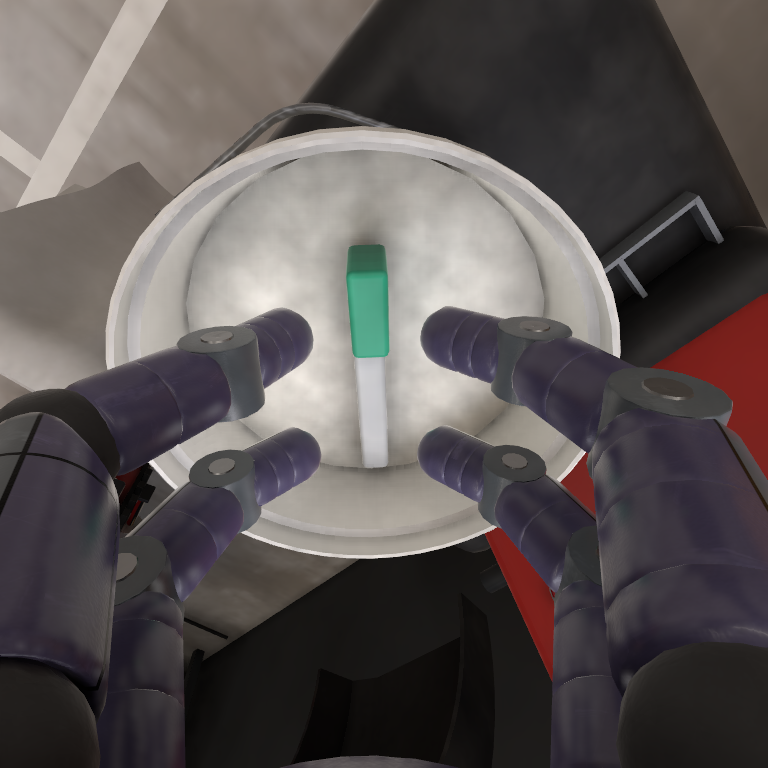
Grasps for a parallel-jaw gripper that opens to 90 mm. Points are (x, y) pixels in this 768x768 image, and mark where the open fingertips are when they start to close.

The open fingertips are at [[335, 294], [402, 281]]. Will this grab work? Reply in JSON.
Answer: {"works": true}

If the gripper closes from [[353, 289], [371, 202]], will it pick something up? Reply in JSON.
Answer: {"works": false, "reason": "finger_hits_object"}

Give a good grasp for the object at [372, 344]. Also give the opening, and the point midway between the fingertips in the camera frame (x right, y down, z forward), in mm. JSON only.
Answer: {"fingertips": [[329, 288], [407, 285]], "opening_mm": 39, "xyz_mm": [-8, -48, 222]}

